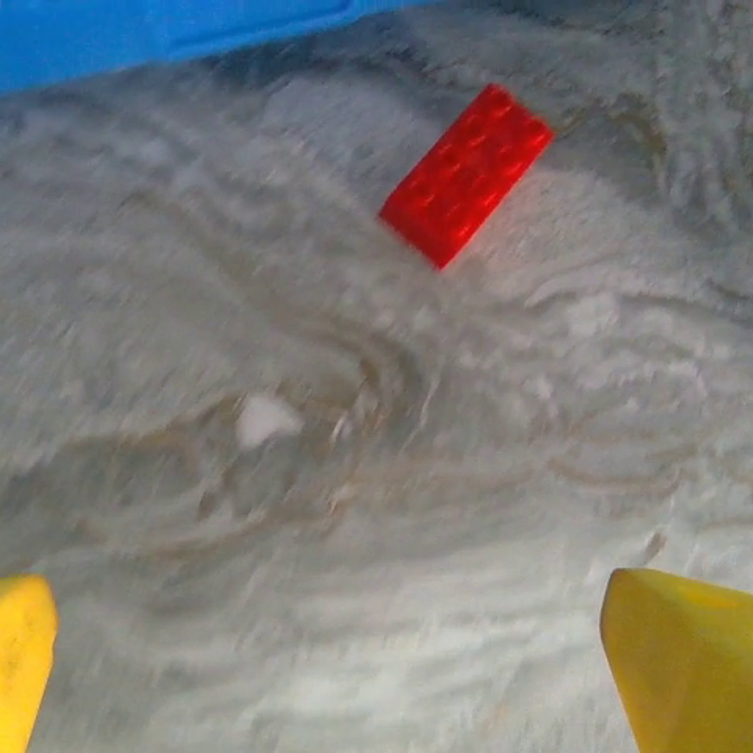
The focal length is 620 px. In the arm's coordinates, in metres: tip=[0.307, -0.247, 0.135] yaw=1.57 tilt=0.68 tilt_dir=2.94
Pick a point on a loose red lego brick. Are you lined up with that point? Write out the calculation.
Loose red lego brick: pixel (466, 174)
Spot straight below the gripper: (270, 555)
Offset right in the image ~ 0.066 m
Offset up in the image ~ 0.131 m
Image right, in the arm's axes = (cos(yaw), sin(yaw)) = (cos(1.57), sin(1.57)) = (0.001, 1.000)
Image up, in the arm's axes = (-sin(yaw), cos(yaw)) = (-1.000, 0.001)
Move = offset right * image right + offset up * image up = 0.066 * (0.001, 1.000) + 0.131 * (-1.000, 0.001) = (-0.131, 0.066) m
Target = tip + move = (0.307, -0.247) + (-0.131, 0.066) = (0.176, -0.181) m
Distance to move = sqrt((-0.131)**2 + 0.066**2) = 0.147 m
Lined up (within 0.02 m)? 0.147 >= 0.02, so no
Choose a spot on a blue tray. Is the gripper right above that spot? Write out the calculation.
Blue tray: pixel (44, 47)
Spot straight below the gripper: (270, 555)
Offset right in the image ~ -0.073 m
Offset up in the image ~ 0.149 m
Image right, in the arm's axes = (cos(yaw), sin(yaw)) = (cos(1.57), sin(1.57)) = (0.001, 1.000)
Image up, in the arm's axes = (-sin(yaw), cos(yaw)) = (-1.000, 0.001)
Move = offset right * image right + offset up * image up = -0.073 * (0.001, 1.000) + 0.149 * (-1.000, 0.001) = (-0.149, -0.073) m
Target = tip + move = (0.307, -0.247) + (-0.149, -0.073) = (0.158, -0.320) m
Distance to move = sqrt((-0.149)**2 + (-0.073)**2) = 0.166 m
Lined up (within 0.02 m)? 0.166 >= 0.02, so no
